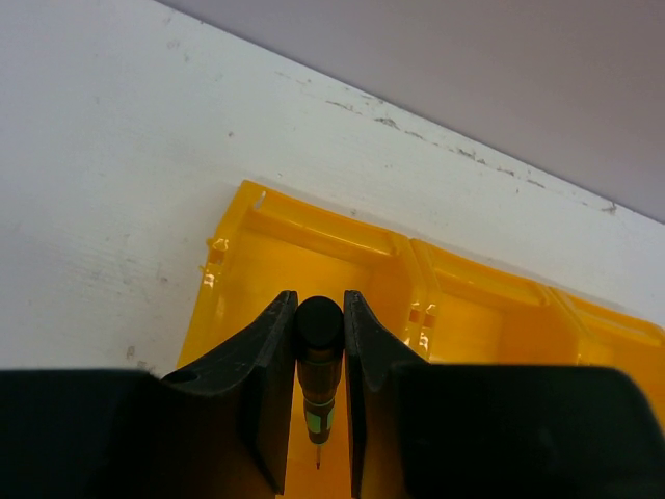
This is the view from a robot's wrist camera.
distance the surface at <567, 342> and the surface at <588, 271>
They're about 12.9 cm apart.

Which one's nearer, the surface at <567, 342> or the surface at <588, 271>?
I'd say the surface at <567, 342>.

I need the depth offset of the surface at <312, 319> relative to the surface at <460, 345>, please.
Estimated -19.8 cm.

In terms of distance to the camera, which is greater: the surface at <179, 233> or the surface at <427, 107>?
The surface at <427, 107> is the farther one.

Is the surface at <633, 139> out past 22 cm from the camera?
Yes.

